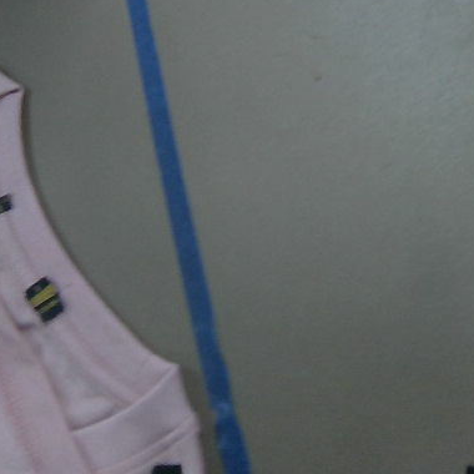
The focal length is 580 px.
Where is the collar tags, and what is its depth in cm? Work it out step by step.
Position in the image: (41, 301)
Edge pixels: (34, 283), (58, 315)
Size in the image = √((58 − 34)² + (315 − 283)²) = 40 px
True size ≈ 1.8 cm
Depth = focal length × true size / size in the image = 580 × 1.8 / 40 = 26.1 cm
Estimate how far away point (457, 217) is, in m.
0.228
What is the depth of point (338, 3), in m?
0.267
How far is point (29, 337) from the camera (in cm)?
24.1
